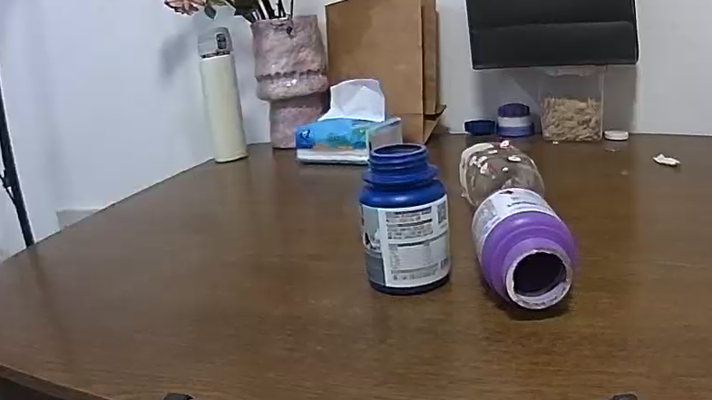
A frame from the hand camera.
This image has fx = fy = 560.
the purple bottle located at column 520, row 230 depth from viewpoint - 34.4 centimeters.
range the upright blue bottle located at column 404, row 223 to the purple bottle located at column 520, row 230 - 8.0 centimeters.
the upright blue bottle located at column 404, row 223 size along longest axis - 10.4 centimeters.
the upright blue bottle located at column 404, row 223 grasp width - 6.0 centimeters.
